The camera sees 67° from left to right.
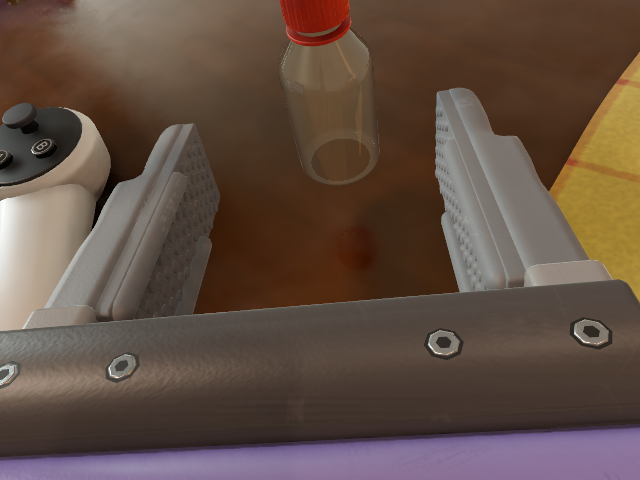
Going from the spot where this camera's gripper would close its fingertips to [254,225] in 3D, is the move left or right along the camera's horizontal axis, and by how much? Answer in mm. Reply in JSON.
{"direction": "left", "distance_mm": 29}

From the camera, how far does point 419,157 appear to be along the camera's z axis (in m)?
0.23

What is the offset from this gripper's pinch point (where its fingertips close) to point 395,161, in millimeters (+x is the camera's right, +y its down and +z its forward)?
(36, -8, 77)

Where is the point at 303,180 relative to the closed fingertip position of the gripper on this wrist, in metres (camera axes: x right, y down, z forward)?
(-0.008, 0.000, 0.078)

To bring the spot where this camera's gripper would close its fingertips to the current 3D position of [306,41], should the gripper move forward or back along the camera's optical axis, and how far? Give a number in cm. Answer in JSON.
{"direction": "forward", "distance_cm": 2.1}

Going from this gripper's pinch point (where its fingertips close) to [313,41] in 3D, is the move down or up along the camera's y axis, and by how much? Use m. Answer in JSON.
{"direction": "up", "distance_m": 0.041}

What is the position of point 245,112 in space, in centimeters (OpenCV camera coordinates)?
(-4.1, -7.0, 26.5)

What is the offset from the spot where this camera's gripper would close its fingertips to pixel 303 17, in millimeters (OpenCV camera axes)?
(-5, -47, 13)

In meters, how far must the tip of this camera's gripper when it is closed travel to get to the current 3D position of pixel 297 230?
0.07

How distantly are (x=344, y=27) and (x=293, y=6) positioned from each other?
0.02 meters

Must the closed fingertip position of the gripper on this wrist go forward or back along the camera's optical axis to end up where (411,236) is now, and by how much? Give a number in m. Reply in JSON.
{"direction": "forward", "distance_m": 0.051}

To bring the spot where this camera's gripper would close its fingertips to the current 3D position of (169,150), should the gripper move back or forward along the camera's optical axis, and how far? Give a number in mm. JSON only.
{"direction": "back", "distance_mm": 18}

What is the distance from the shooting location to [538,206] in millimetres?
93

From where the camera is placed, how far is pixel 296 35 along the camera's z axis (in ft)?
0.57

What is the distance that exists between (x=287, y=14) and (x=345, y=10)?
20mm

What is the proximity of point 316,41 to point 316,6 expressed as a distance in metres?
0.01

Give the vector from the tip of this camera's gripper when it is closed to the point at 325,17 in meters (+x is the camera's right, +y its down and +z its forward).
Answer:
(0.002, -0.047, 0.013)

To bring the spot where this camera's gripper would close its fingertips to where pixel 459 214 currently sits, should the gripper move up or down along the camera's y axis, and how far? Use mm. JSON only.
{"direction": "down", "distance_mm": 22}

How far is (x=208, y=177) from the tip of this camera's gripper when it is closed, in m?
0.04

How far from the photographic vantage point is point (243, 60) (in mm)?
295
